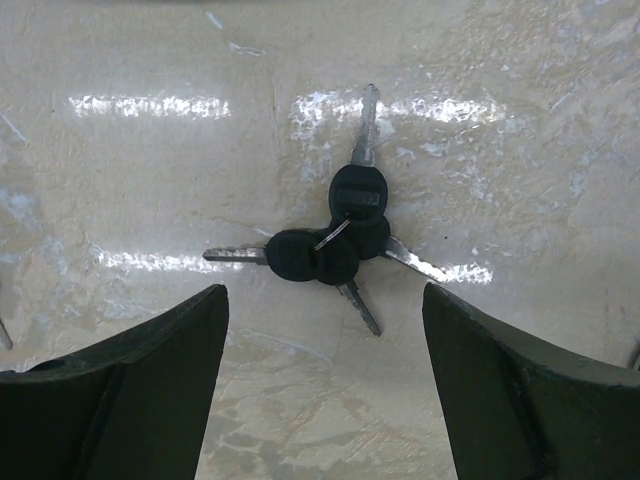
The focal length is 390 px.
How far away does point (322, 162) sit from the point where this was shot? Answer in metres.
Somewhere near 0.186 metres.
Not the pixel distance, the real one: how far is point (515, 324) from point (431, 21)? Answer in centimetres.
My estimate is 14.9 centimetres.
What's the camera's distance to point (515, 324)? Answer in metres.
Close to 0.199 metres.
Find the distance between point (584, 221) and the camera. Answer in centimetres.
It's 18.5 centimetres away.
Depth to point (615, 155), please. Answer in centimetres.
Looks like 17.7 centimetres.
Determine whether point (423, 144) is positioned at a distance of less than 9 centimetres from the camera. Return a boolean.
false
